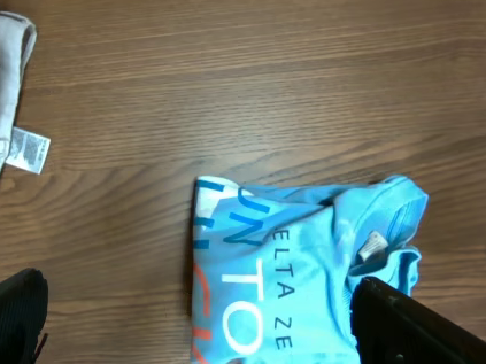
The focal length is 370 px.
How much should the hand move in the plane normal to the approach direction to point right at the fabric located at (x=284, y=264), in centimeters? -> It's 6.6 cm right and 13.7 cm down in the gripper's frame.
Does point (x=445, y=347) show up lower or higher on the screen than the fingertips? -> Point (x=445, y=347) is lower in the shot.
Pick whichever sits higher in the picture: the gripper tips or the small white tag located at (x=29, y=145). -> In the picture, the small white tag located at (x=29, y=145) appears higher than the gripper tips.
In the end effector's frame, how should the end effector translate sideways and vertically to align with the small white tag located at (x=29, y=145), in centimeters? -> It's 17.0 cm left and 7.8 cm down.
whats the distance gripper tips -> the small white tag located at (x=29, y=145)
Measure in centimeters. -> 32.3 cm.
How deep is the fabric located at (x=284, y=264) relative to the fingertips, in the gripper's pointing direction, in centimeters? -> 16.1 cm or so.
